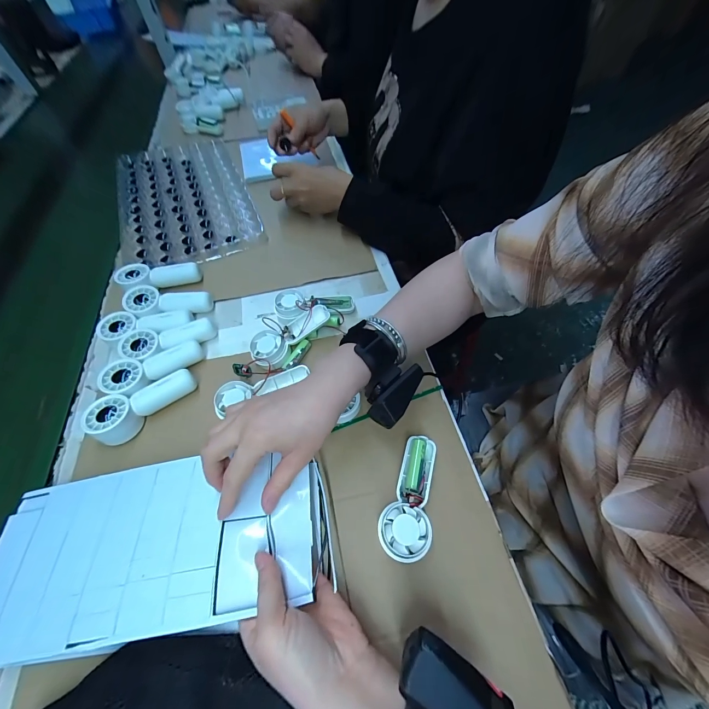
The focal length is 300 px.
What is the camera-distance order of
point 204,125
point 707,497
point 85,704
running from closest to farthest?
point 707,497
point 85,704
point 204,125

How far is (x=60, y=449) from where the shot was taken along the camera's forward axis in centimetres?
34.2

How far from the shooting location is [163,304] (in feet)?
1.397

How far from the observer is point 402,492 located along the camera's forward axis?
0.956 ft

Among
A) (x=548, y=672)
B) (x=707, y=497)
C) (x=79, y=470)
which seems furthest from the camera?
(x=79, y=470)

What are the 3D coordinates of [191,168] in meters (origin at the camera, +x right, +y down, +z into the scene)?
(-0.340, -0.387, 0.634)

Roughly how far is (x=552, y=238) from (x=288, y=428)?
0.262 m

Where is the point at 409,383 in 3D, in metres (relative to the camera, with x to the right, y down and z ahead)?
(0.055, 0.029, 0.303)

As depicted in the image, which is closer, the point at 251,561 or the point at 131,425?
the point at 251,561

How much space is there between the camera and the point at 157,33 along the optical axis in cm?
91.3

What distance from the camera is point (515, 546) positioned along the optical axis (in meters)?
0.365

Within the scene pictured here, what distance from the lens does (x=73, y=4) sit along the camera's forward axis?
1.457 metres

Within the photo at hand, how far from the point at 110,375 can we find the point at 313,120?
54.9 centimetres

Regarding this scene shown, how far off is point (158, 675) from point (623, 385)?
0.380 meters

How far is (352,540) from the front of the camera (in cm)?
30.7

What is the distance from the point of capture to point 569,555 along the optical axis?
0.314m

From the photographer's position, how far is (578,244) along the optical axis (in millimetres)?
236

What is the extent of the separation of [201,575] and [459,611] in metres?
0.219

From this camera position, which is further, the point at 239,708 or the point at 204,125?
the point at 204,125

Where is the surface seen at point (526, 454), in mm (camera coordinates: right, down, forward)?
(216, 126, 383)

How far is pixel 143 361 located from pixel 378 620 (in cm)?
36.9

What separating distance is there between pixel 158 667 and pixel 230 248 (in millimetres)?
497

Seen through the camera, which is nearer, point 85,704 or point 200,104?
point 85,704
